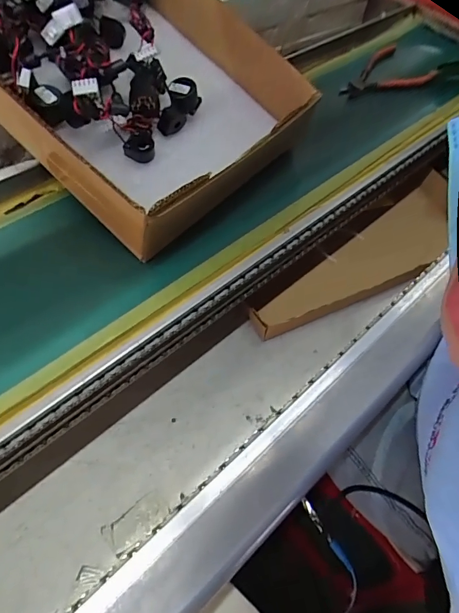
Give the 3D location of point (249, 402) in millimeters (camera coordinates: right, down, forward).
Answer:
(20, 98, 417)

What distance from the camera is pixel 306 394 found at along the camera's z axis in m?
0.312

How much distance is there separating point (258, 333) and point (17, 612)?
0.321 meters

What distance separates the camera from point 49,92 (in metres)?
0.359

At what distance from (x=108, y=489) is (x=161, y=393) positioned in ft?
0.320

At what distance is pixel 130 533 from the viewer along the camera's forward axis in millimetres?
345

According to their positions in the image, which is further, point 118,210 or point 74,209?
point 74,209

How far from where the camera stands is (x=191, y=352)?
17.11 inches

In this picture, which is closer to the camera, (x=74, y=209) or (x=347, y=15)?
(x=74, y=209)

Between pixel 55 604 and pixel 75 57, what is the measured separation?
454mm

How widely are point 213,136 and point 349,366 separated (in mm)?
272

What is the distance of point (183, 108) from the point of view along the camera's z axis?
402 millimetres

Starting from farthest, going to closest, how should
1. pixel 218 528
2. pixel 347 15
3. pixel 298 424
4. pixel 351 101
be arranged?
1. pixel 347 15
2. pixel 351 101
3. pixel 298 424
4. pixel 218 528

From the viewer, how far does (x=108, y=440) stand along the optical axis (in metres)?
0.384

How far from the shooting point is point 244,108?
47.0cm

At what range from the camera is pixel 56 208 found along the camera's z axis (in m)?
0.394

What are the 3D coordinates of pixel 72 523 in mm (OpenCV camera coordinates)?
(-134, 184, 347)

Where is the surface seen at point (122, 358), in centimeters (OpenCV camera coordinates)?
(-8.4, 4.0, 31.8)

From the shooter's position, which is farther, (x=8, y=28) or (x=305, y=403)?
(x=8, y=28)

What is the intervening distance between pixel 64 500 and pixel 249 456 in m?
0.186

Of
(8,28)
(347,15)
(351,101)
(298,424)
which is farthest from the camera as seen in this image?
(347,15)

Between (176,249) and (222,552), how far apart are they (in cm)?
24.2

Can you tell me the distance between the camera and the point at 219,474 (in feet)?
0.908
